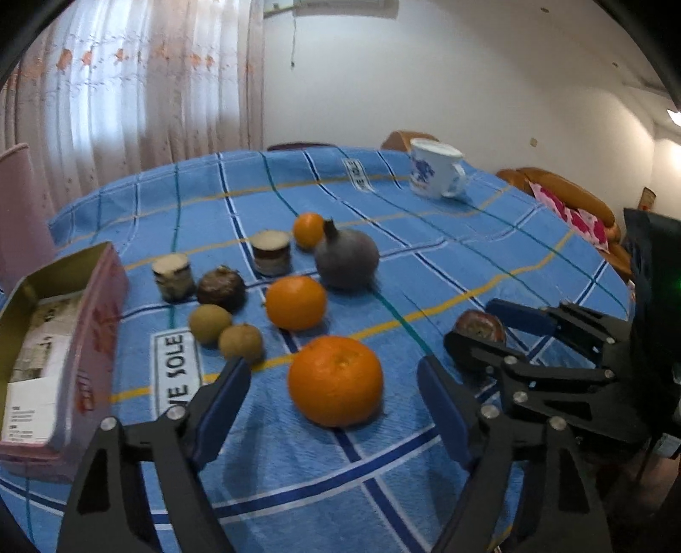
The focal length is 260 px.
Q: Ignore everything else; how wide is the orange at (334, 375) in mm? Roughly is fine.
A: 45
